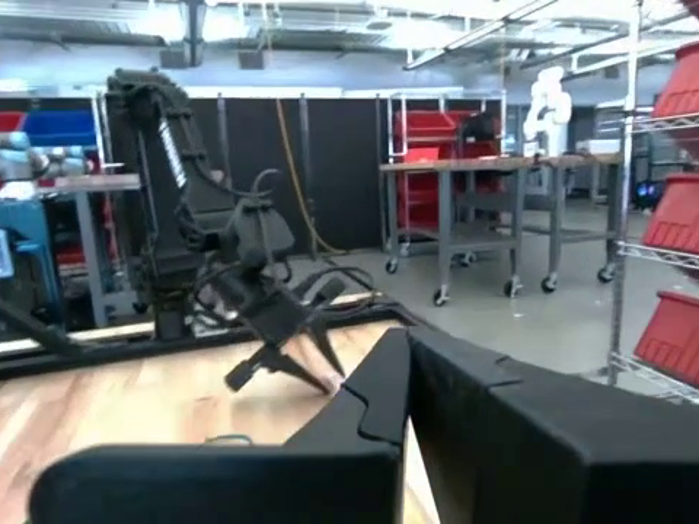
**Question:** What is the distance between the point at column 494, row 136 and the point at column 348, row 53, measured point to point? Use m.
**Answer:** 1.95 meters

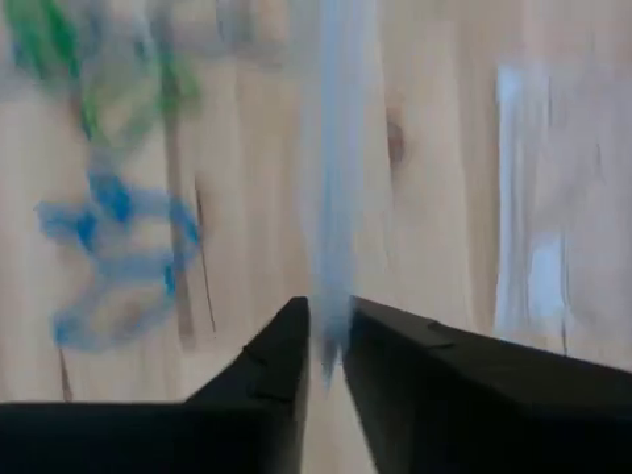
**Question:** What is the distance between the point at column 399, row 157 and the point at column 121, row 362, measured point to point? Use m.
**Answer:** 0.20 meters

